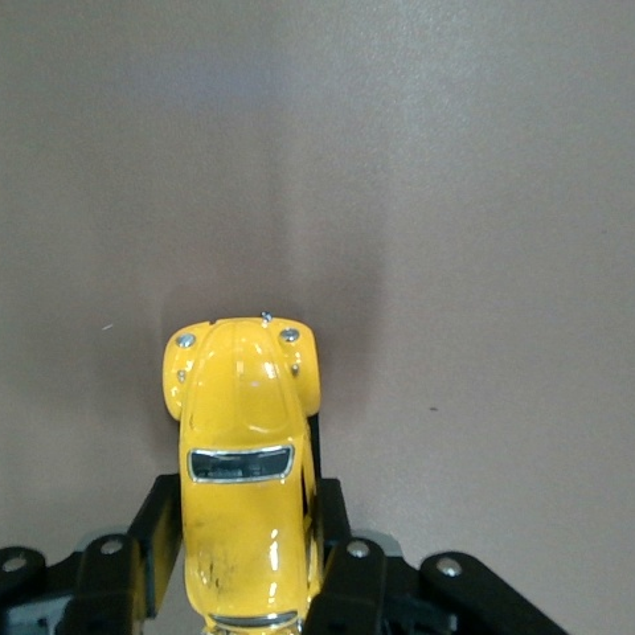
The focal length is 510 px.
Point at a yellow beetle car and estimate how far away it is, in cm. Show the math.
Position in the image: (242, 376)
Edge pixels: (182, 482), (314, 468)
Size in pixels = √((314 − 182)² + (482 − 468)²) = 133 px
Real size ≈ 3.9 cm
Distance = focal length × real size ÷ size in pixels = 510 × 3.9 ÷ 133 = 15.0 cm
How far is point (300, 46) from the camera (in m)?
0.157
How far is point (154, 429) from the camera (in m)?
0.175
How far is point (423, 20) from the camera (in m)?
0.156
